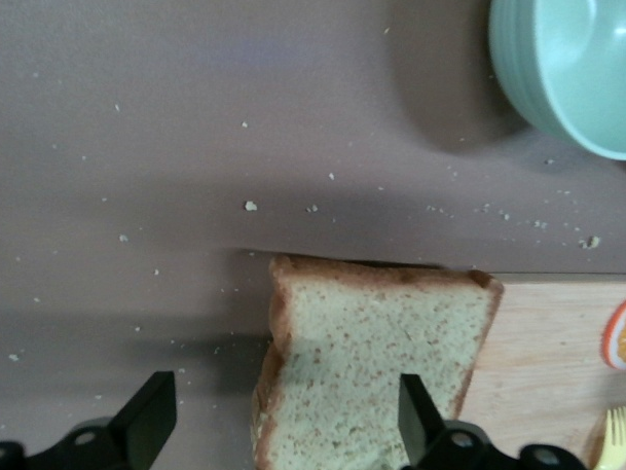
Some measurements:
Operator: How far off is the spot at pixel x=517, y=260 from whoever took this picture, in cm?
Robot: About 23.4 centimetres.
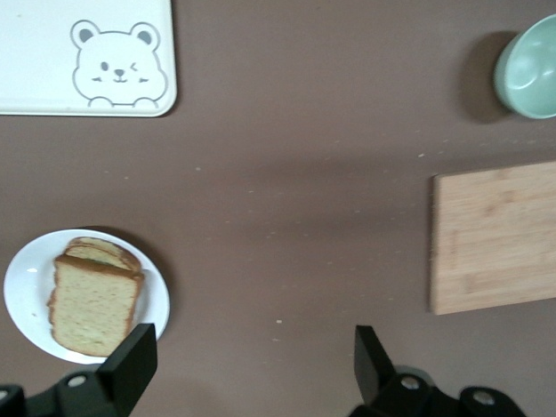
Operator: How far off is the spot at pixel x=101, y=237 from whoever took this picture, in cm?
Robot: About 47.6 centimetres.
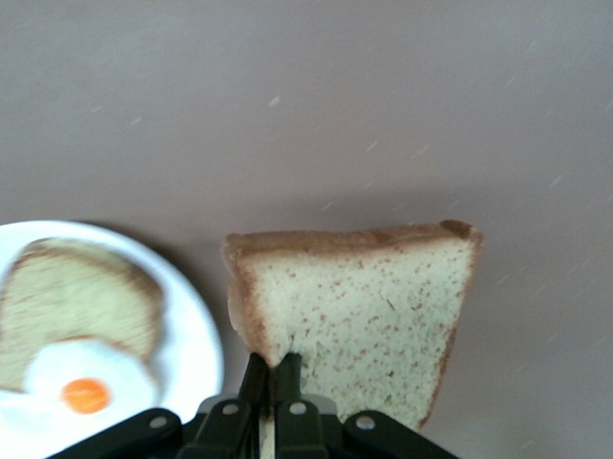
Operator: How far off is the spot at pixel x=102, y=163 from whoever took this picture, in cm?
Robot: About 29.5 centimetres.
